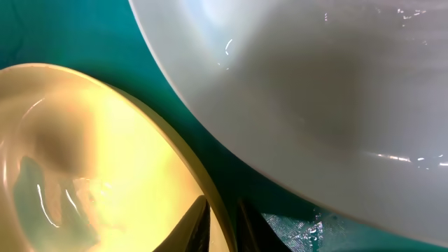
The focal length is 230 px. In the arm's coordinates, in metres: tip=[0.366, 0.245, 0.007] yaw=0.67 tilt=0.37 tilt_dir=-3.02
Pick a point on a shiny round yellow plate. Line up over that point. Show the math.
Shiny round yellow plate: at (83, 154)
Where the gripper would land: (221, 208)
Offset right in the image ~ -0.081 m
Offset up in the image ~ 0.012 m
Image right, in the arm's axes = (cos(yaw), sin(yaw)) = (cos(0.67), sin(0.67)) = (0.784, 0.621)
Image up, in the arm's axes = (-sin(yaw), cos(yaw)) = (-0.621, 0.784)
Move = offset right * image right + offset up * image up = -0.081 * (0.784, 0.621) + 0.012 * (-0.621, 0.784) = (-0.071, -0.041) m
Goal = tip + move = (0.366, 0.245) + (-0.071, -0.041) = (0.295, 0.204) m
Distance to move = sqrt((-0.071)**2 + (-0.041)**2) = 0.082 m
Lined up before the move (within 0.02 m)? 0.082 >= 0.02, so no
